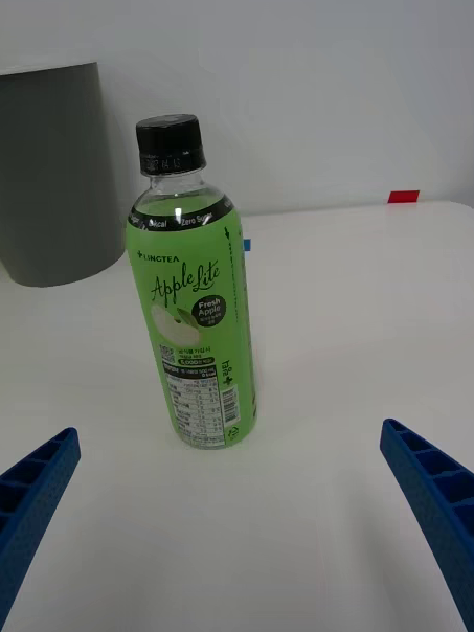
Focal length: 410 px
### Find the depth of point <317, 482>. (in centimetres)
About 25.3cm.

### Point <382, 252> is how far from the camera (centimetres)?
Close to 49.9cm.

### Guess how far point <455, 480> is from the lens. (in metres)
About 0.109m from the camera.

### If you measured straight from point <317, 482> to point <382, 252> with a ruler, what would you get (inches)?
Around 12.9in.

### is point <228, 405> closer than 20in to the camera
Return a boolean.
True

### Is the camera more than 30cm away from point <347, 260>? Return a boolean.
True

